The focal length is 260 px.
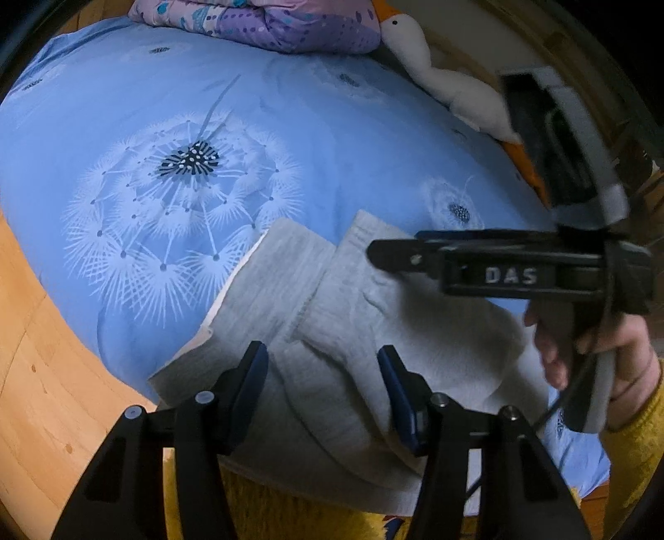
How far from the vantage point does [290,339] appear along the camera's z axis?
0.119 metres

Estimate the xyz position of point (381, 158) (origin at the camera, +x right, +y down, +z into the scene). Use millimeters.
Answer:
(68, -142, 261)

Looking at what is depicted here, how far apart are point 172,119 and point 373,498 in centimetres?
32.0

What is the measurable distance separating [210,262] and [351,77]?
1.605 feet

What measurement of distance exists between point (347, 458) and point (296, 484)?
0.027 m

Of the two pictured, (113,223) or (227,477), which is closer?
(227,477)

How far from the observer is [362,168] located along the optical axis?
0.235m

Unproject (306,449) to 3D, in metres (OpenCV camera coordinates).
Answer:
(-0.007, 0.075, 0.098)

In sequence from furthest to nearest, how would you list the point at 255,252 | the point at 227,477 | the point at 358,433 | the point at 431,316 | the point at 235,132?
1. the point at 235,132
2. the point at 431,316
3. the point at 255,252
4. the point at 358,433
5. the point at 227,477

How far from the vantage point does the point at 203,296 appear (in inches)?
4.63

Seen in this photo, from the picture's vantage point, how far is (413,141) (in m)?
0.326

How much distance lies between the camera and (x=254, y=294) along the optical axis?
0.122 meters

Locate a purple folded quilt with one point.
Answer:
(270, 25)

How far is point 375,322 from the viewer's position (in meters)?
0.144

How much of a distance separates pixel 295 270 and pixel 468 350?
0.139 metres

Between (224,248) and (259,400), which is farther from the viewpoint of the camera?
(224,248)

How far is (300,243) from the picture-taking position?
0.489 ft

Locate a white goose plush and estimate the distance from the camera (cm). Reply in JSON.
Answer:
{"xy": [448, 83], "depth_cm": 56.3}

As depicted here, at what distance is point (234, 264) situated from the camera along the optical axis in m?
0.133
